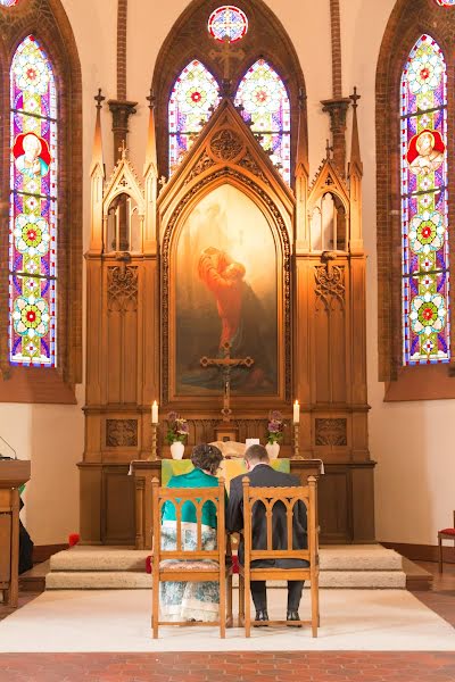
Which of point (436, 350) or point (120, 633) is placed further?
point (436, 350)

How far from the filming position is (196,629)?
9570 mm

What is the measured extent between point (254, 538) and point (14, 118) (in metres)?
9.28

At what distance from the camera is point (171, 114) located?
18.0 m

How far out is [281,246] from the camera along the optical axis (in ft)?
52.8

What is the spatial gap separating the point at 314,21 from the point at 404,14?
1.42 metres

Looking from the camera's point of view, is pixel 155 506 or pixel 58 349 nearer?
pixel 155 506

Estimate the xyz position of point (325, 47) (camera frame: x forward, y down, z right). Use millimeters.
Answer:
(17359, -4582, 1533)

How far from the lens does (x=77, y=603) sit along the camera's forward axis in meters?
11.3

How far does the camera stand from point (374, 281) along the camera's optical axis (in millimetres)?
16672

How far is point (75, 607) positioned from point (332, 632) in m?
2.91

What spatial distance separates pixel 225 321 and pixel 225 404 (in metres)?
1.27

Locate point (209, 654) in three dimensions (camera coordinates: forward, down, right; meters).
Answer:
(8.40, 2.36, -0.13)

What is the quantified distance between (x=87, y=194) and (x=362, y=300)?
14.9ft

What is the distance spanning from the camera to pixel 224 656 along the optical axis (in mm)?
8297

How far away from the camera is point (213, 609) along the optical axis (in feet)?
32.0

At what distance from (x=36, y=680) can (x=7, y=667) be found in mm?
487

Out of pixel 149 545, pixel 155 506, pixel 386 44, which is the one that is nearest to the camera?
pixel 155 506

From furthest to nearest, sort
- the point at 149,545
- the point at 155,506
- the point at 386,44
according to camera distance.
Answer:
1. the point at 386,44
2. the point at 149,545
3. the point at 155,506

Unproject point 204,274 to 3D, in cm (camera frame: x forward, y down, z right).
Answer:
(1606, -96, -34)

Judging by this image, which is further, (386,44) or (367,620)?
(386,44)

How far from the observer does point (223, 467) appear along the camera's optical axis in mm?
14094

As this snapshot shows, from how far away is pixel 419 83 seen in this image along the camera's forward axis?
16.9 meters
